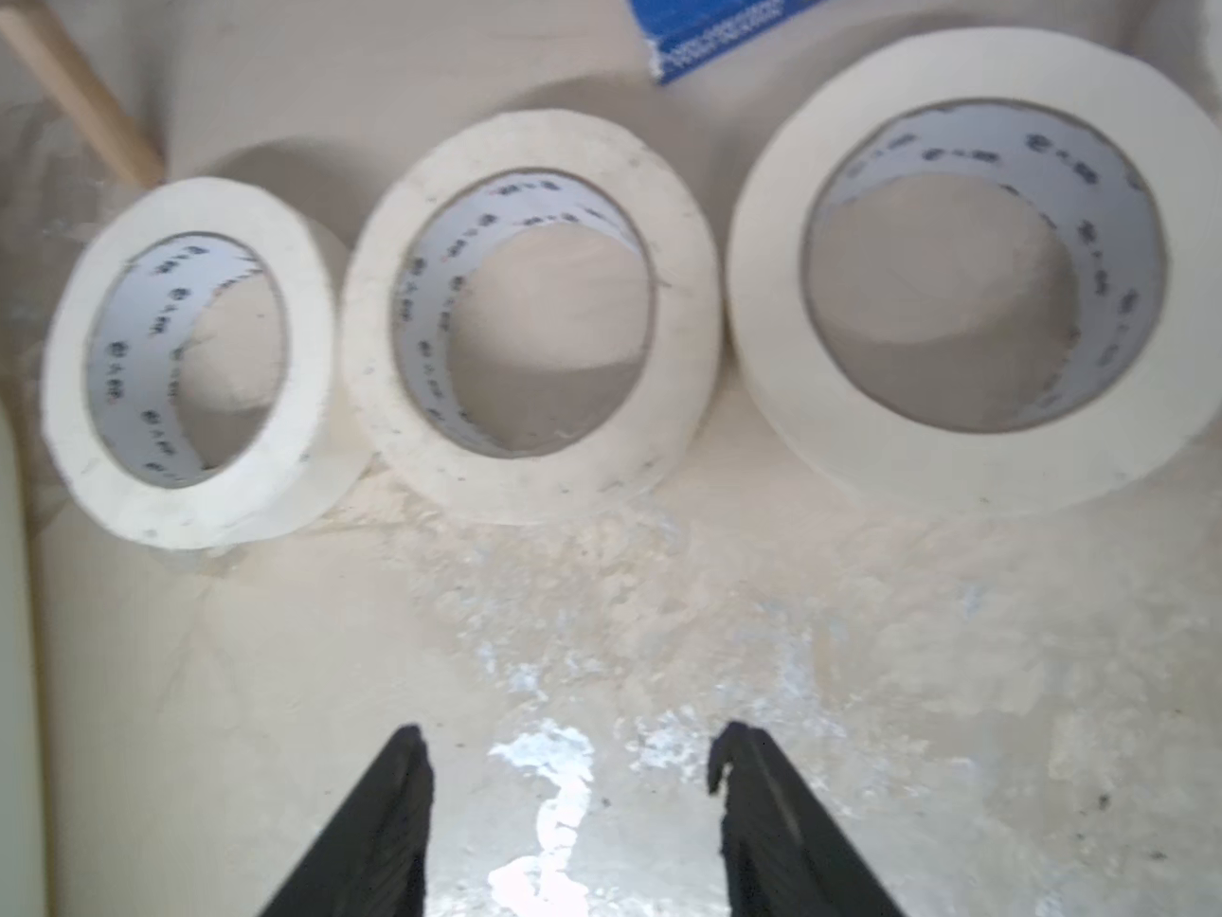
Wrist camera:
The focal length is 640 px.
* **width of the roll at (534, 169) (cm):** 11.4
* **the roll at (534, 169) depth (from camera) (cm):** 19.0
